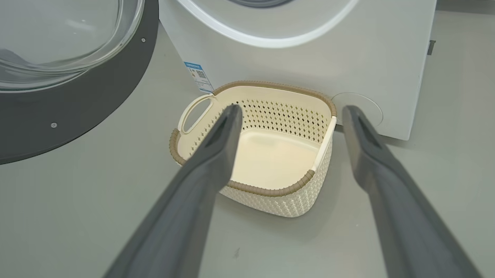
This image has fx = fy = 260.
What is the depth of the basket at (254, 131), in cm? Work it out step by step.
True size ≈ 24.4 cm
Opposite edges: (235, 200), (269, 82)
Size in the image = √((269 - 235)² + (200 - 82)²) = 123 px
Depth = focal length × true size / size in the image = 260 × 24.4 / 123 = 51.6 cm
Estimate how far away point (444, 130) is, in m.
0.521
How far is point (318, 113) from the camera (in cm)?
50.7
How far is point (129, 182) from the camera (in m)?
0.583
